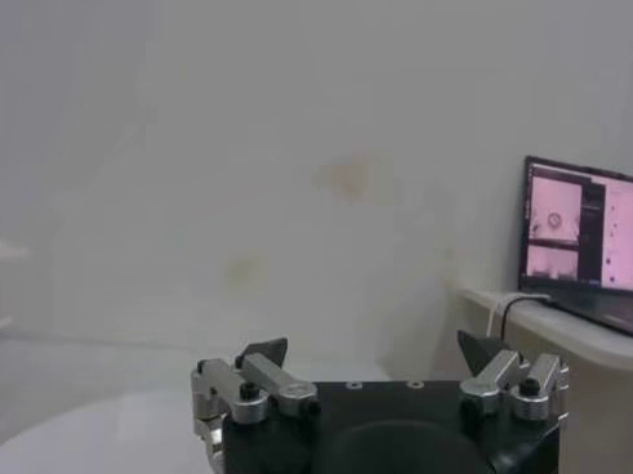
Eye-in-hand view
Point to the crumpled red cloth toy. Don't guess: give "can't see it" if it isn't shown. can't see it
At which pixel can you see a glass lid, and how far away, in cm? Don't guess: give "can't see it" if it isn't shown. can't see it
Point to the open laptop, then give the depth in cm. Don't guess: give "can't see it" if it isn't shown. (600, 237), 79.4 cm
